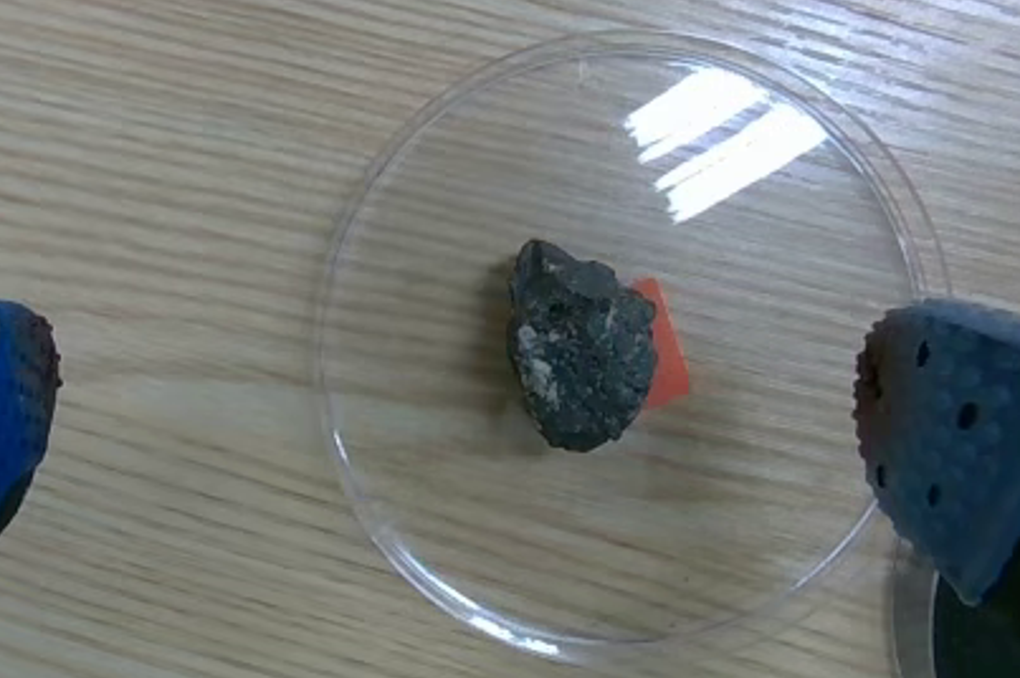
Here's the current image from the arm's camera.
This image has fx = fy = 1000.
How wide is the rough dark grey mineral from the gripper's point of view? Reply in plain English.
Just about 0.8 in.
